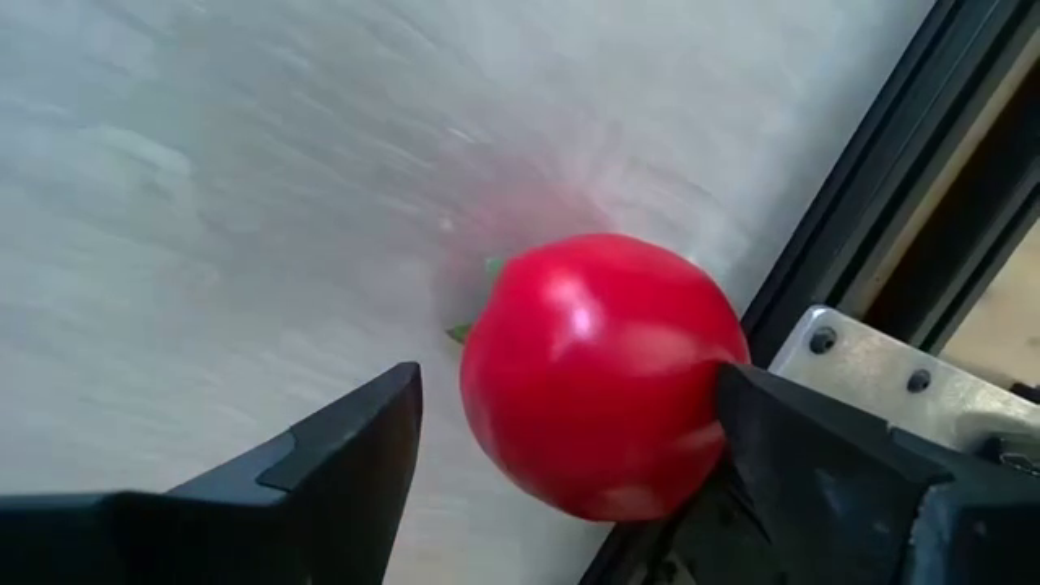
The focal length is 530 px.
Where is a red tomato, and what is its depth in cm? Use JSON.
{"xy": [600, 374], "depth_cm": 10.9}
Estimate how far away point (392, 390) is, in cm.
8.9
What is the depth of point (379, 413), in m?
0.08
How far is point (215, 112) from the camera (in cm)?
12.3
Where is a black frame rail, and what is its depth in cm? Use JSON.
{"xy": [910, 179], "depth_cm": 16.7}
